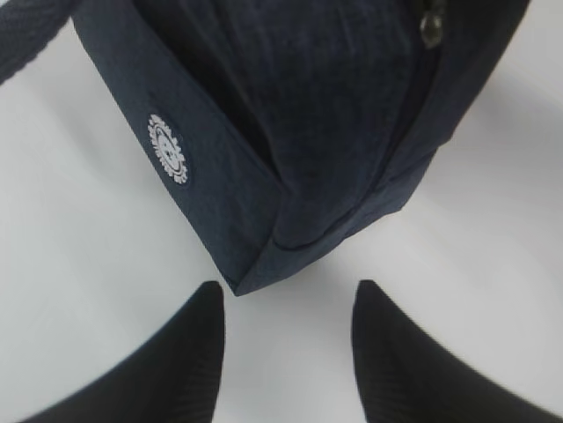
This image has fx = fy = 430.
Which is further into the scene, pixel 327,369 or pixel 545,112? Answer: Pixel 545,112
distance pixel 441,177 and pixel 35,106
No need to be exact. Answer: 266 millimetres
Is pixel 35,106 or is pixel 459,402 the farther one from the camera? Answer: Pixel 35,106
Where along the depth axis is pixel 536,343, counting from the camera? No need to be exact. Answer: 257 millimetres
